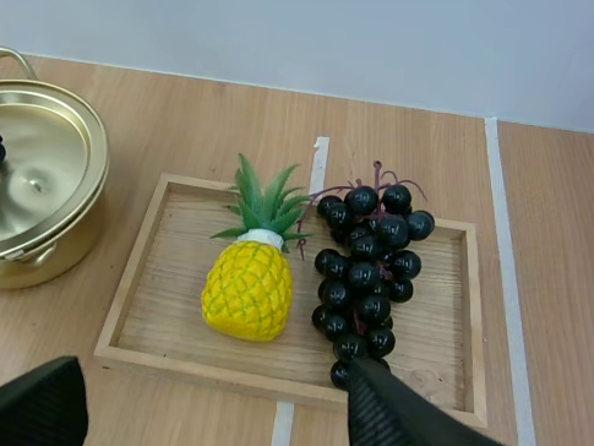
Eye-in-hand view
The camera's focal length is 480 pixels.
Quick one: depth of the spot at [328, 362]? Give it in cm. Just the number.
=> 33.4
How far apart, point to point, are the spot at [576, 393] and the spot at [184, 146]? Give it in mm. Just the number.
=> 379
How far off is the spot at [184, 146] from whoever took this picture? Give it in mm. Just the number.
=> 447
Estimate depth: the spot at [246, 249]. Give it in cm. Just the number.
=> 31.8
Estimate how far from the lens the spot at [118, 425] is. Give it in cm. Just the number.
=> 30.6
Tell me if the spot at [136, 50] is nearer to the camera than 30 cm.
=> no
